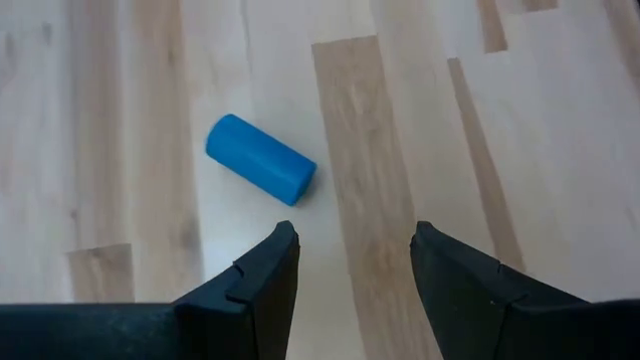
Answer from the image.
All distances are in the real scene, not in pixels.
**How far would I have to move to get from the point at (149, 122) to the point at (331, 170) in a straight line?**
124 mm or so.

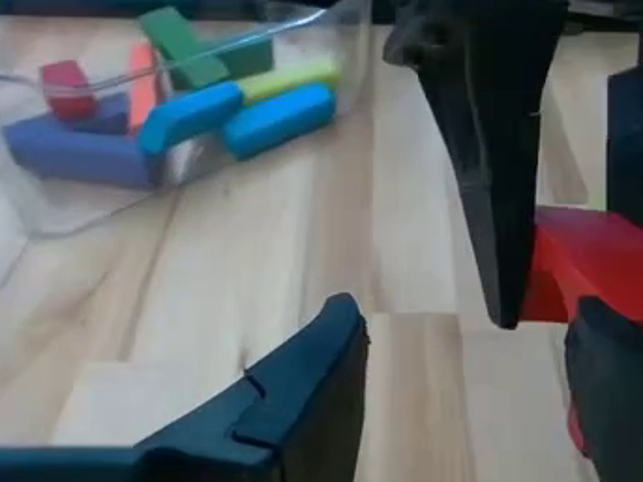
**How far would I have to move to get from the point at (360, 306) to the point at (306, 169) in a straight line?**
111 mm or so.

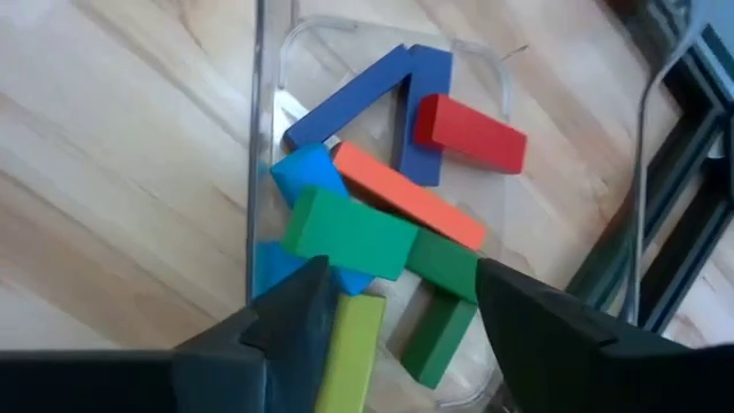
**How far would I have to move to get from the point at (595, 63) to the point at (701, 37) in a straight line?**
79 mm or so.

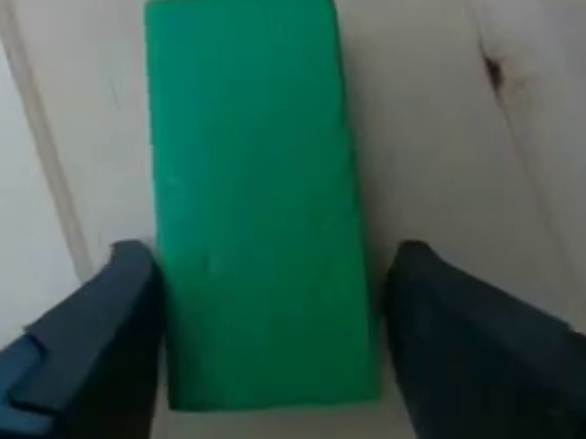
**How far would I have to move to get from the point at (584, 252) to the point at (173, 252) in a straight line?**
67 mm or so.

